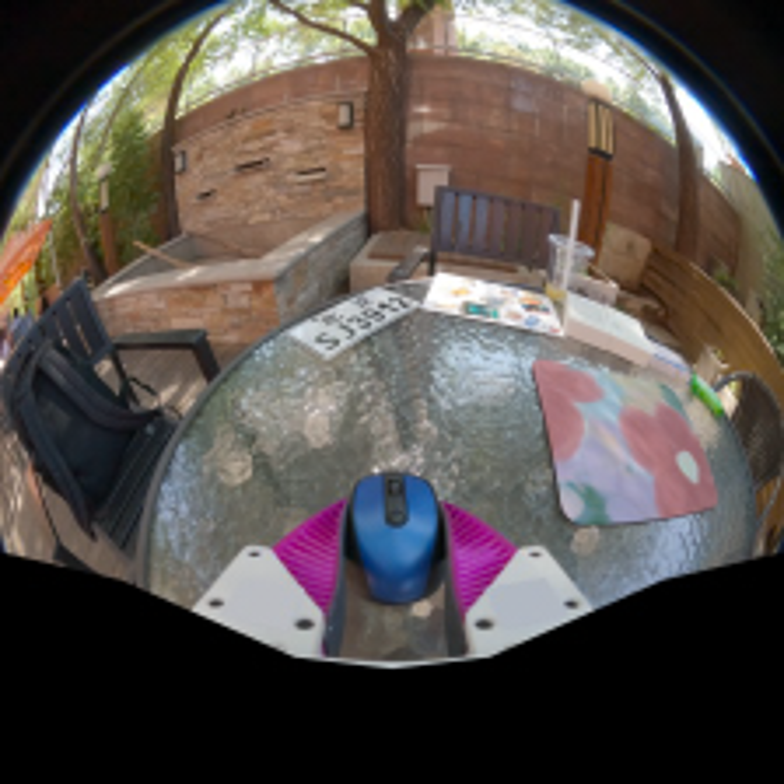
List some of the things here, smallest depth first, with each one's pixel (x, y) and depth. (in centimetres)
1. floral mouse pad: [624, 449], 23.1 cm
2. license plate: [334, 330], 36.7 cm
3. white book: [586, 320], 36.7 cm
4. plastic cup: [558, 274], 44.4 cm
5. white book: [453, 295], 45.0 cm
6. black chair: [498, 232], 96.2 cm

